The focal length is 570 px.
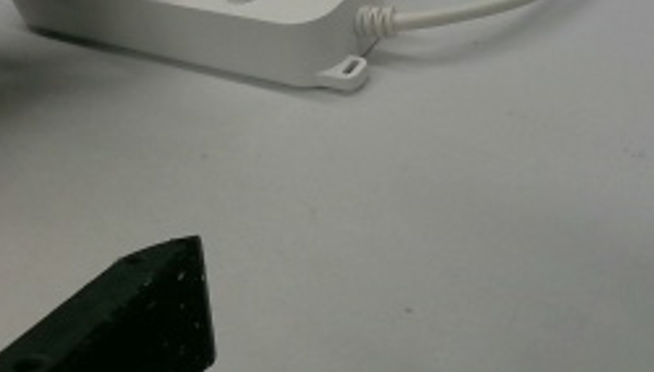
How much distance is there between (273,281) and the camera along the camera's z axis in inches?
7.10

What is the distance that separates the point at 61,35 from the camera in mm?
327

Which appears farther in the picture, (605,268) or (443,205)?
(443,205)

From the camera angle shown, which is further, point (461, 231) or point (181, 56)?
point (181, 56)

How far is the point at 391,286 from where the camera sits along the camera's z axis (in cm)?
17.0

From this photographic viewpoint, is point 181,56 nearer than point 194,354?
No

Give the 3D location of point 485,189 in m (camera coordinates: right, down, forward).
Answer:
(0.055, 0.001, 0.190)

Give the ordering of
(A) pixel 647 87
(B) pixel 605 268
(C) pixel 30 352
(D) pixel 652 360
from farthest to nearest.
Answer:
(A) pixel 647 87
(B) pixel 605 268
(D) pixel 652 360
(C) pixel 30 352

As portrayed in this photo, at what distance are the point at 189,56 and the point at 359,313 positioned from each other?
0.16m

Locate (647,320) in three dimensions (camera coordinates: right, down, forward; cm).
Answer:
(8.8, 3.7, 14.4)

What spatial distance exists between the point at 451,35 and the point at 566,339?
163mm

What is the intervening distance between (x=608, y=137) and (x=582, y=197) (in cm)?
3.4

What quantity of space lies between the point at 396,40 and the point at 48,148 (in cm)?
15.5

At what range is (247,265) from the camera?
18.7cm

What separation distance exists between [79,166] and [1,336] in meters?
0.08

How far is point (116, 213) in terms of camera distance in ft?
0.71

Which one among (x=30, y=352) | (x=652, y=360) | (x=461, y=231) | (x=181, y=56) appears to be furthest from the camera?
(x=181, y=56)

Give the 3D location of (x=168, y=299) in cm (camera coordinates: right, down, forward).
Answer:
(-2.1, 1.6, 8.2)

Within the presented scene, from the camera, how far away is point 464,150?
0.21 meters

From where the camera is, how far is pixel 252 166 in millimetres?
222

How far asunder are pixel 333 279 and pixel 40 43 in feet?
0.76

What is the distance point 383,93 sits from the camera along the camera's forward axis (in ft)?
0.79

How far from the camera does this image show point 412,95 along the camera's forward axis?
0.23 meters
